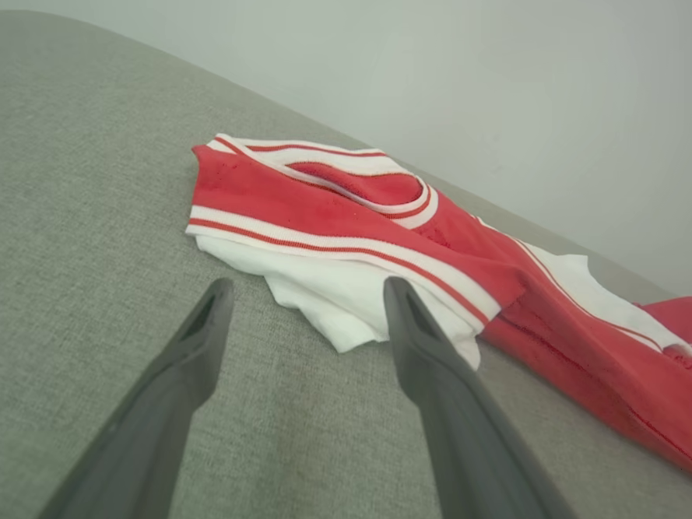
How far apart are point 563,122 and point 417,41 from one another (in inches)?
8.97

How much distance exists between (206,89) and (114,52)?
90mm

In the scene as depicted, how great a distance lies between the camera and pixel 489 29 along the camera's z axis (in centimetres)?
48.8

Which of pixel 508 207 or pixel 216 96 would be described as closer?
pixel 216 96

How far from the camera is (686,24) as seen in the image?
47.5 cm

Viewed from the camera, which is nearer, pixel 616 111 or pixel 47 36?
pixel 47 36

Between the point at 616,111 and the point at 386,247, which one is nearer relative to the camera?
the point at 386,247

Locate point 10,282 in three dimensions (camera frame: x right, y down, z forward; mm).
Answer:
(-132, 9, 132)

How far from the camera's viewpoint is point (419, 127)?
557 millimetres

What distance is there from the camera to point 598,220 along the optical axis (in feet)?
2.06

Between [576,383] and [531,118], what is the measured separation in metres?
0.44

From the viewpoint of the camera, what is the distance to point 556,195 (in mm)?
608

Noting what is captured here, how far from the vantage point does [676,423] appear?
20.6cm

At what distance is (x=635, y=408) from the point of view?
204 mm

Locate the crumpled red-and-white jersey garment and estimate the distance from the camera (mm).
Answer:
(567, 365), 211 mm

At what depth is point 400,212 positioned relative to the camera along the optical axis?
0.23 m

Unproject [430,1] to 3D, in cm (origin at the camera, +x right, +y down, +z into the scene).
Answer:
(10.0, -30.8, 47.4)

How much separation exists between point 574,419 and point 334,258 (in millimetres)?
162
